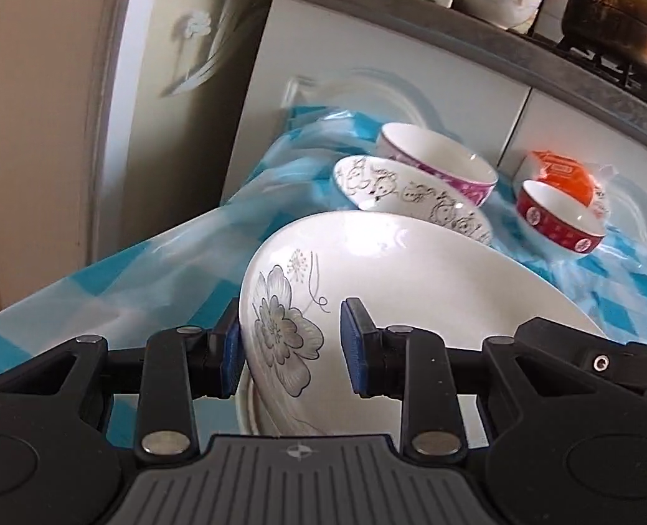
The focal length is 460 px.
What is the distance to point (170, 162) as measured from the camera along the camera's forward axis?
711 mm

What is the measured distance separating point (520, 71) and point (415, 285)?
47.4 cm

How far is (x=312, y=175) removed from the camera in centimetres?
40.3

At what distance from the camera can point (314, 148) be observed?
463 millimetres

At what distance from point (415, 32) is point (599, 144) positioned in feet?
1.02

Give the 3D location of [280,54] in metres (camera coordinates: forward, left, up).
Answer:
(0.617, 0.061, 0.297)

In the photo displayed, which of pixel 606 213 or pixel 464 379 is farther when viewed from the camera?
pixel 606 213

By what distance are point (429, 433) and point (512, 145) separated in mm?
617

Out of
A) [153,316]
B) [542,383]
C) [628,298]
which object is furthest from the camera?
[628,298]

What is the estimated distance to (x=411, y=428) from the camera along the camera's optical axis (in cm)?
6.8

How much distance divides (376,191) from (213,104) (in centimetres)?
48.9

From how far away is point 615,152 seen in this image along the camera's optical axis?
1.843ft

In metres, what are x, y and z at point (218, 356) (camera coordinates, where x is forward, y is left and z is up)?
(0.100, 0.023, -0.021)

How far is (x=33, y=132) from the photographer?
48.8cm

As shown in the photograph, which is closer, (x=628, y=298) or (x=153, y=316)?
(x=153, y=316)

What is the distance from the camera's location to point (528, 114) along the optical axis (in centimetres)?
57.3

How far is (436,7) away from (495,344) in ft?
1.80

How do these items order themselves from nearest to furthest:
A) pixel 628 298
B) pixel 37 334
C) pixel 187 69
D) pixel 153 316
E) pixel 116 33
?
pixel 37 334 → pixel 153 316 → pixel 116 33 → pixel 628 298 → pixel 187 69

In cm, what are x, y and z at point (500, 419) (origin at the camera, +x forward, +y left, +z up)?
(8.1, -3.4, -3.1)

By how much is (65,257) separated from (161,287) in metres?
0.42

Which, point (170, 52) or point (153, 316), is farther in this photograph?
point (170, 52)

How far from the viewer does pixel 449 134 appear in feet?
2.02

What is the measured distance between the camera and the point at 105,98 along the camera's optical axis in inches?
17.28
